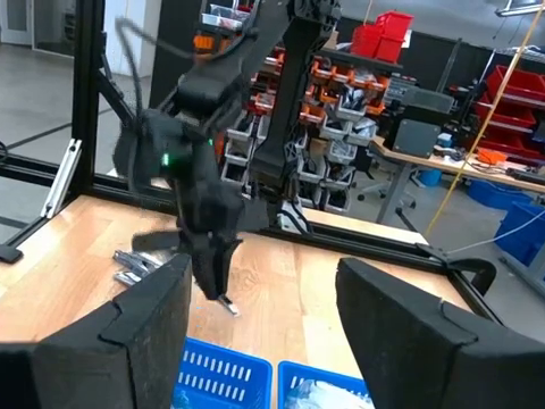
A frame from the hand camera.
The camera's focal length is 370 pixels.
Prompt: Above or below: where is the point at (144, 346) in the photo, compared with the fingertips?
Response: Below

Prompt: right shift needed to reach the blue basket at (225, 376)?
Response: No

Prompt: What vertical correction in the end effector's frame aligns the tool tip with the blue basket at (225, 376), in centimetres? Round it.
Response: 22 cm down

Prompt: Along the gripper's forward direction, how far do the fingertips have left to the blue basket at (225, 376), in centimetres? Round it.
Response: 18 cm

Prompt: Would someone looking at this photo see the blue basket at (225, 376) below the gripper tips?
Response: Yes

